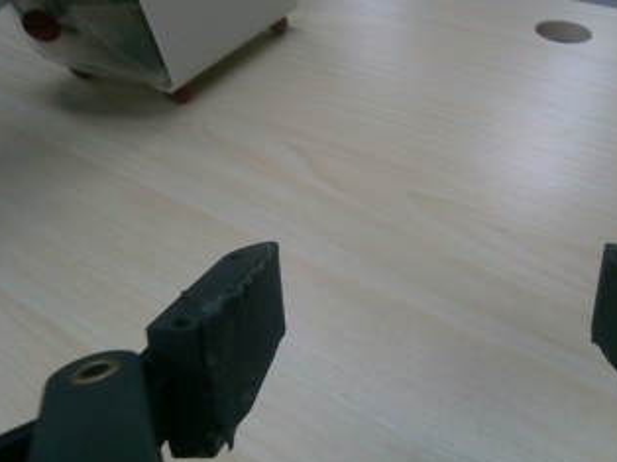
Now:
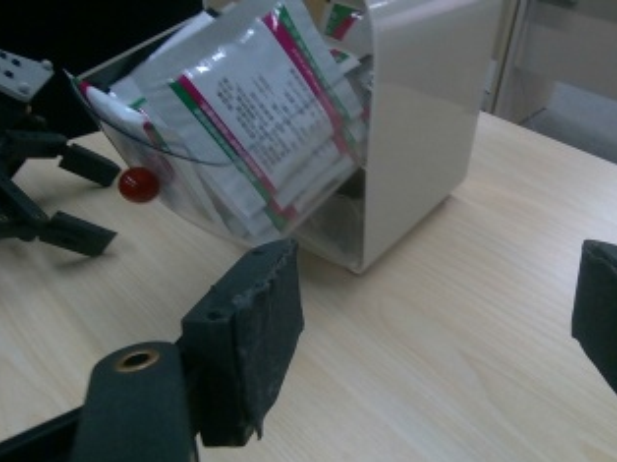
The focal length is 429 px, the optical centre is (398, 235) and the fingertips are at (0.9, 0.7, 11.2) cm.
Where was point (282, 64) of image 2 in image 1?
out of view
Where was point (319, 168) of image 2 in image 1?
out of view
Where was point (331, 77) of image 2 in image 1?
out of view
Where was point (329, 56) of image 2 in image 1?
out of view
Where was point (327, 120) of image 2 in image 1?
out of view
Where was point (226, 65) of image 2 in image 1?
out of view
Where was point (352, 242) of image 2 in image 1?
[147, 53]
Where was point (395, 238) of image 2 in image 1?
[217, 59]
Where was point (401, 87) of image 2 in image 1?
out of view
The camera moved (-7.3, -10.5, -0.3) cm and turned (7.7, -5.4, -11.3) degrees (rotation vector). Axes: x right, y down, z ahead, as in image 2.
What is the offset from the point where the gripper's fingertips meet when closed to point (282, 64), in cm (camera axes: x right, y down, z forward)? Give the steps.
In image 1: out of view, so can't triangulate
Depth by eye ≈ 17.9 cm
Right of the camera = (x - centre x) * depth / focal length = (282 - 398) * 17.9 / 429 = -4.8 cm
Down from the camera = (y - centre y) * depth / focal length = (64 - 235) * 17.9 / 429 = -7.1 cm
From the fingertips = (right, down, depth) - fingertips = (-4.8, -7.1, 17.9) - (0.9, 0.7, 11.2) = (-5.7, -7.8, 6.7) cm
Between the fingers? no
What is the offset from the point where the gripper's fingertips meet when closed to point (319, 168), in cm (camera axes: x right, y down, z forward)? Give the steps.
In image 1: out of view, so can't triangulate
Depth by eye ≈ 21.2 cm
Right of the camera = (x - centre x) * depth / focal length = (319 - 398) * 21.2 / 429 = -3.9 cm
Down from the camera = (y - centre y) * depth / focal length = (168 - 235) * 21.2 / 429 = -3.3 cm
From the fingertips = (right, down, depth) - fingertips = (-3.9, -3.3, 21.2) - (0.9, 0.7, 11.2) = (-4.8, -4.0, 10.0) cm
Between the fingers? no
